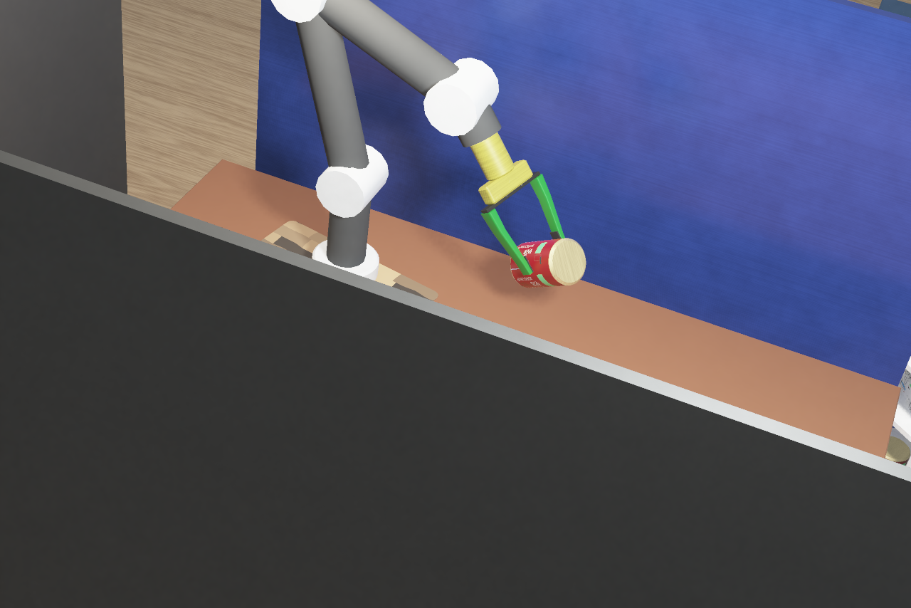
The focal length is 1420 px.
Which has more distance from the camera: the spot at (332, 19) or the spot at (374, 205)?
The spot at (374, 205)
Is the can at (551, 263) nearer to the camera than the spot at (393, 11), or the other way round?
The can at (551, 263)
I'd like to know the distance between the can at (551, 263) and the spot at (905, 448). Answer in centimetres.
150 cm
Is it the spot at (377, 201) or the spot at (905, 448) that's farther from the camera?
The spot at (905, 448)
